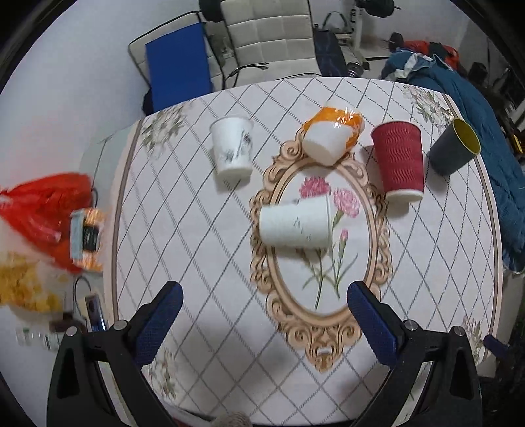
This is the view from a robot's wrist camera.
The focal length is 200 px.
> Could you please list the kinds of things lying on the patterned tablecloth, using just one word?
Cups
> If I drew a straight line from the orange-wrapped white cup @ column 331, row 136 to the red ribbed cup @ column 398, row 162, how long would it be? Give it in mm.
Approximately 100mm
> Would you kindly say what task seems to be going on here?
The gripper seems to be reaching over the table, perhaps to pick up or sort the items on it.
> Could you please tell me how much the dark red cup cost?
I'm afraid the photo can't tell us the price of the dark red cup.
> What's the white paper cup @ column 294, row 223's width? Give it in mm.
Approximately 56mm
